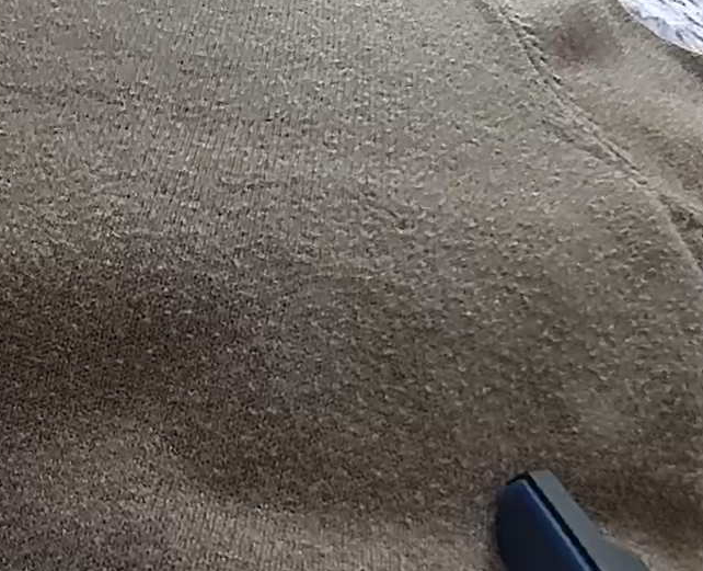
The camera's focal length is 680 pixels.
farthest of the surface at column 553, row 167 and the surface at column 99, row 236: the surface at column 553, row 167
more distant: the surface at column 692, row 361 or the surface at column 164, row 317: the surface at column 692, row 361
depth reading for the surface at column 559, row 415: 5 in
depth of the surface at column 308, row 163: 5 in
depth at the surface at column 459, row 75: 7 in
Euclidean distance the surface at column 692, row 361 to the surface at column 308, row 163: 3 in
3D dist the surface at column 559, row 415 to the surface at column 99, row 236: 3 in
